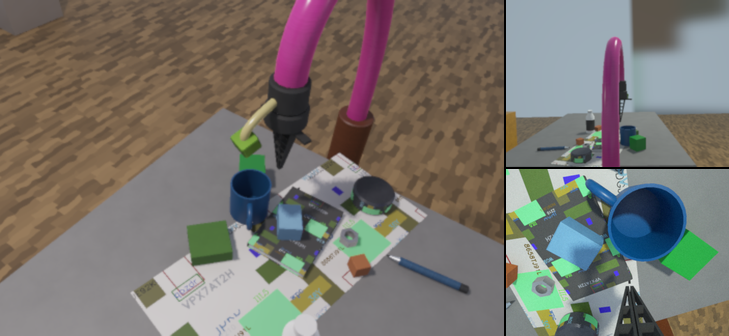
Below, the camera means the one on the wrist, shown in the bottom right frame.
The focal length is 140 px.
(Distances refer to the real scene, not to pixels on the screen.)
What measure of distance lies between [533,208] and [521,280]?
0.463 ft

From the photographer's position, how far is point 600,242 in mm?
190

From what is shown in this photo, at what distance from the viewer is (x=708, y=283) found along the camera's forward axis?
0.269 metres

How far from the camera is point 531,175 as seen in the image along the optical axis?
0.620 feet

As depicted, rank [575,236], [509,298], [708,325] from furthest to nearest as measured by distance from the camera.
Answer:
[708,325] > [509,298] > [575,236]

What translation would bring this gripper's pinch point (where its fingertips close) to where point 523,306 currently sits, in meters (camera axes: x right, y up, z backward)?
(-0.199, -0.074, -0.156)

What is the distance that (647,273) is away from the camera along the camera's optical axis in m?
0.257

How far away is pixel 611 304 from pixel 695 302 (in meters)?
0.173

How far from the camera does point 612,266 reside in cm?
23.4

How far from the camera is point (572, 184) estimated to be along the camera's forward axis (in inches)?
7.19

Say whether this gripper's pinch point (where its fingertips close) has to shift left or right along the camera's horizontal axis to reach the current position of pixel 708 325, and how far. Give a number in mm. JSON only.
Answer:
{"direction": "right", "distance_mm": 920}

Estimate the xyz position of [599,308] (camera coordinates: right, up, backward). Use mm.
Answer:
(-38, -115, -289)

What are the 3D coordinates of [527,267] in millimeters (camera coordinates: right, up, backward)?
(-157, -27, -247)

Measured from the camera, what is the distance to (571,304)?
283 mm

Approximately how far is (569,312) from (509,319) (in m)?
0.129

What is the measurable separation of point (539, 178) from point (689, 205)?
0.215 m

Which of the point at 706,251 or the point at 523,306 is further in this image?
the point at 523,306

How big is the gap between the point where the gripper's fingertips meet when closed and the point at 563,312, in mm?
224

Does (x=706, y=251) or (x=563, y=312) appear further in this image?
(x=563, y=312)

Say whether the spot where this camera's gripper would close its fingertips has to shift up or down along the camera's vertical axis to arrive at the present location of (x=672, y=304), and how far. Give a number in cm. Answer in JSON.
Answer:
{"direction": "down", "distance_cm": 7.4}

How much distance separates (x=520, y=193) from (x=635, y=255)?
7.15 inches

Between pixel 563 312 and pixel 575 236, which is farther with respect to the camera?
pixel 563 312

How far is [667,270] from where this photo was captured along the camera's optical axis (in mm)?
255

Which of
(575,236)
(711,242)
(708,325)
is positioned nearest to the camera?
(575,236)

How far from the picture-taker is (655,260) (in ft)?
0.809

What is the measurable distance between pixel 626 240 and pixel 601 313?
0.181m

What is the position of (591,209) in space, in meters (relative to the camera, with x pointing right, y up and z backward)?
(-0.035, 0.060, -0.196)
